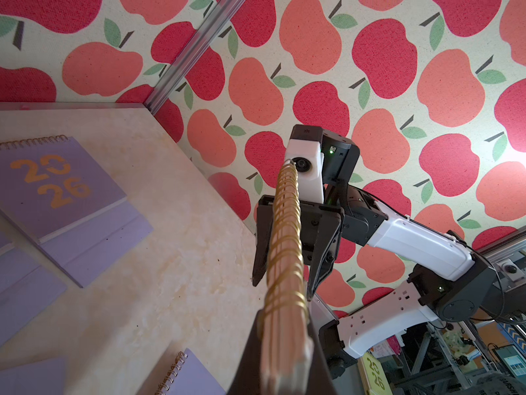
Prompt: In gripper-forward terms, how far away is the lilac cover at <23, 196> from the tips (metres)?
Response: Around 0.199 metres.

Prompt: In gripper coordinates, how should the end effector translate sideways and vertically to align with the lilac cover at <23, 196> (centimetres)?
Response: 33.6 centimetres to the left / 4.9 centimetres down.

